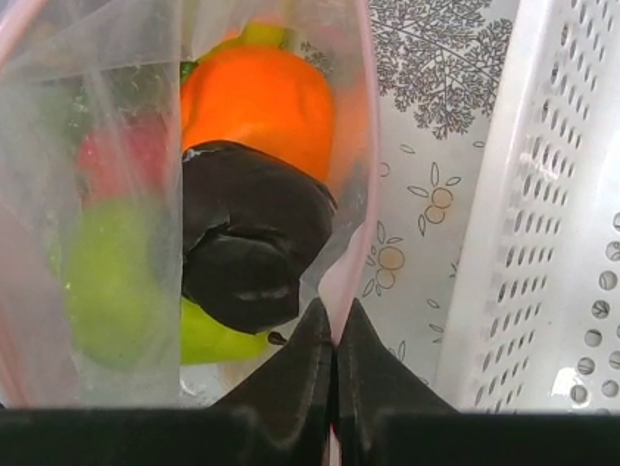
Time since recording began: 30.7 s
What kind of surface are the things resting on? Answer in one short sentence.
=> They are on a light surface printed with plants and small round fruits.
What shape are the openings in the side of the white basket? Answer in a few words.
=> Small, elongated ovals
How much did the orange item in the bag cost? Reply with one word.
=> Unknown
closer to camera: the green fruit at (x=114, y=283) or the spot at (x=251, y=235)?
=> spot at (x=251, y=235)
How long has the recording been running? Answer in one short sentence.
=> The recording has been running for 30.7 seconds.
